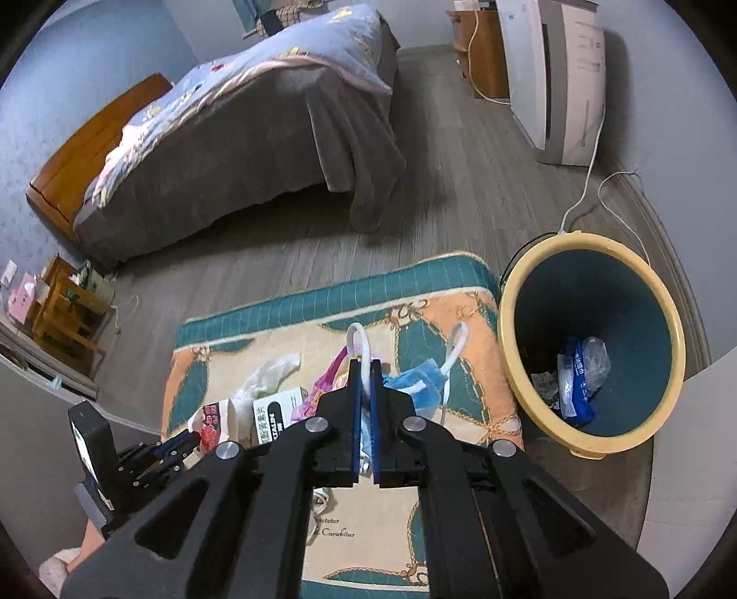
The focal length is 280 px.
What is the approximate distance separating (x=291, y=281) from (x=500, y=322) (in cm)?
60.6

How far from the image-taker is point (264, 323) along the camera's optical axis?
38.6 cm

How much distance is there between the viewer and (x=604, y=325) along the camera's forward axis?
1.056ft

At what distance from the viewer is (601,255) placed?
0.264 meters

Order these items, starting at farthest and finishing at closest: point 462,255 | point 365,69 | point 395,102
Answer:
point 395,102 → point 365,69 → point 462,255

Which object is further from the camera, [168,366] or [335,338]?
[168,366]

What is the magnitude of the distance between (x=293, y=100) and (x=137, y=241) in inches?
45.13

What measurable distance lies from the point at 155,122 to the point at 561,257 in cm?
124.5

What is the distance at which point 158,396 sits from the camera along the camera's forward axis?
0.705m

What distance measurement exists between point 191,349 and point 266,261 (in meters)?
0.471

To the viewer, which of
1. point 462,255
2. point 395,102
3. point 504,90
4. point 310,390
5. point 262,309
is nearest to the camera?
point 310,390

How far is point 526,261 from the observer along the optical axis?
0.279 m

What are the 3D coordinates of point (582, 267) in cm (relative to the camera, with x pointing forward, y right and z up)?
(28.8, 28.4, 4.4)

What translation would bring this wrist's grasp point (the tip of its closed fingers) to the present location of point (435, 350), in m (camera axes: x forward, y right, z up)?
(0.165, 0.074, -0.016)

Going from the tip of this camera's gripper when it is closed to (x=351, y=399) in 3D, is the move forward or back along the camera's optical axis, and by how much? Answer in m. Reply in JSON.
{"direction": "back", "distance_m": 0.034}

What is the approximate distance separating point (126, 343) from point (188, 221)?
63.0cm

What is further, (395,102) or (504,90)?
(395,102)

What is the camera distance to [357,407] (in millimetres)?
92

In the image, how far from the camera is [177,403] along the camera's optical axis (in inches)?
14.57

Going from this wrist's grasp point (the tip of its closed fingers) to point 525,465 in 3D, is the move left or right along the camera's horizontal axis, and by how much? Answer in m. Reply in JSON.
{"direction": "right", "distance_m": 0.042}

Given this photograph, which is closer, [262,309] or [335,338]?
[335,338]

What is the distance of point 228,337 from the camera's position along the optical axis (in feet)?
1.297

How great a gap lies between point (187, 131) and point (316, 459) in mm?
906

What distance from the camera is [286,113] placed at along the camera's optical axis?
1.738ft

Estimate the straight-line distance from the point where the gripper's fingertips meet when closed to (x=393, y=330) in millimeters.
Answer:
196

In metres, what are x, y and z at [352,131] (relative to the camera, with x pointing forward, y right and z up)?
(0.560, -0.029, 0.385)

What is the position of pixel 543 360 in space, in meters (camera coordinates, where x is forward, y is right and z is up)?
(0.407, 0.305, -0.101)
